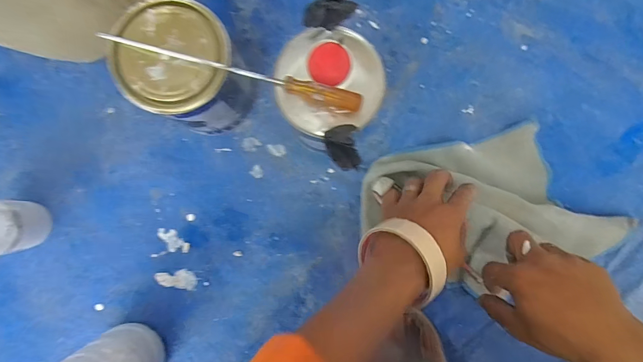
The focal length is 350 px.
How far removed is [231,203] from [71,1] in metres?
0.270

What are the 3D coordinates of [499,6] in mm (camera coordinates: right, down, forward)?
(229, -225, 448)

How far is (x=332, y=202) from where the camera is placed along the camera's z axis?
0.445 meters

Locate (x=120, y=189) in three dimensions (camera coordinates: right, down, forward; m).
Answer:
(-0.260, 0.011, 0.450)

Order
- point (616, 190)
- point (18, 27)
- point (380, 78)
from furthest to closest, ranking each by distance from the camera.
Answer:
point (616, 190), point (18, 27), point (380, 78)

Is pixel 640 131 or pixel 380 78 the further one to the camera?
pixel 640 131

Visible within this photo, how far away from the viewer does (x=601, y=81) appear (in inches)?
17.46

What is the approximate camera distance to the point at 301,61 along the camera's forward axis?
0.312m

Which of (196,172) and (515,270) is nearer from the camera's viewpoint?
(515,270)

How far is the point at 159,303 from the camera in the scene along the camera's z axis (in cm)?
43.6

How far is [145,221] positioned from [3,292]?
206mm

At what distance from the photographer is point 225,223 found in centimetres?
44.5

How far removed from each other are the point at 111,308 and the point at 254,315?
0.180 m

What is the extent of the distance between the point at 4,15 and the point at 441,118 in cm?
47.6

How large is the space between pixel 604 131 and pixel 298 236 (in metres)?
0.415

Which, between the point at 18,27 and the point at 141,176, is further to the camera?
the point at 141,176

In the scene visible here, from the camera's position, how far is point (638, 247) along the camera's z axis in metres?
0.435

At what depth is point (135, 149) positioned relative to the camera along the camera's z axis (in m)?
0.451

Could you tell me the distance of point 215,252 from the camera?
43.9 cm

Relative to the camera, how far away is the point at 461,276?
1.419 ft

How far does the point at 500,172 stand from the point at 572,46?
0.192 m

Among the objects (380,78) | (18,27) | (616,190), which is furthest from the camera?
(616,190)

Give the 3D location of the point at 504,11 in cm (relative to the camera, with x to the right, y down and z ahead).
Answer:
(23.6, -21.7, 44.7)
